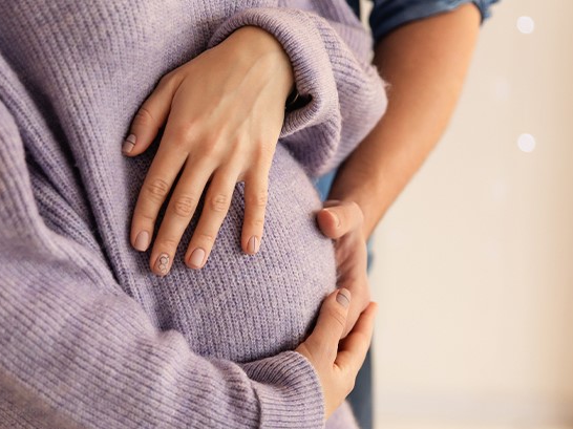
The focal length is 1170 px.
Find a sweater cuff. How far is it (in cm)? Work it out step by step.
Position in the image: (299, 57)
Opposite edges: (259, 8), (330, 111)
Apparent span = sqrt((330 - 259)^2 + (111 - 8)^2) = 125 px
Real span: about 8.3 cm
Depth = focal length * real span / apparent span = 1170 * 8.3 / 125 = 77.7 cm
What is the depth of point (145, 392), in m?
0.689
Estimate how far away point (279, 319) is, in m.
0.762
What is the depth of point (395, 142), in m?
0.999
